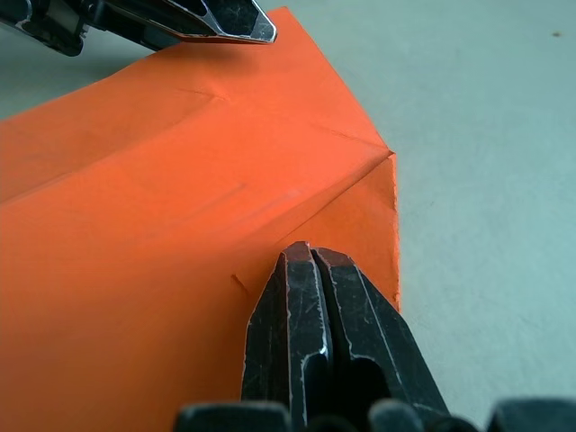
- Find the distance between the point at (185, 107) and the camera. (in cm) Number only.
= 14.1
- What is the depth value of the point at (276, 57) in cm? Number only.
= 16.6
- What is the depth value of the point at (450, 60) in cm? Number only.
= 18.5
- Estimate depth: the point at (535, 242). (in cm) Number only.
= 12.0
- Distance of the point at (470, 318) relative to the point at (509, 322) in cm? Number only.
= 1.2
